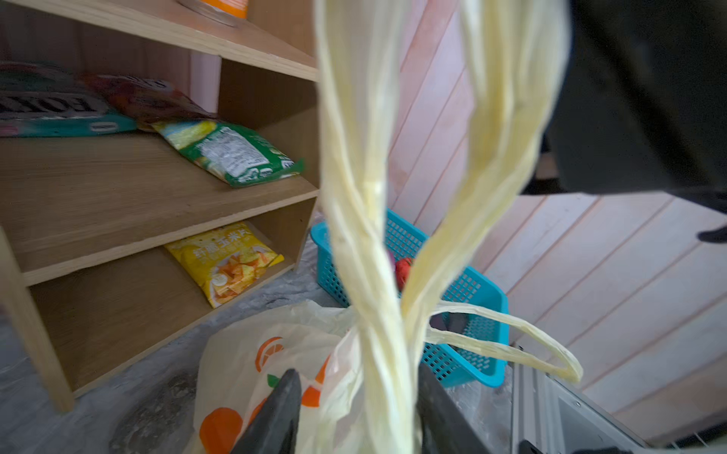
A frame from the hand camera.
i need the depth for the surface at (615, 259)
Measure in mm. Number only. 466
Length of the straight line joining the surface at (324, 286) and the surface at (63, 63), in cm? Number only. 47.0
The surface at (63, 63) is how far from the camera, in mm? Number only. 336
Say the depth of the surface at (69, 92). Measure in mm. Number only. 276
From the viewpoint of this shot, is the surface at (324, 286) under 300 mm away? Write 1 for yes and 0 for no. 0
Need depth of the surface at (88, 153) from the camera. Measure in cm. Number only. 26.4
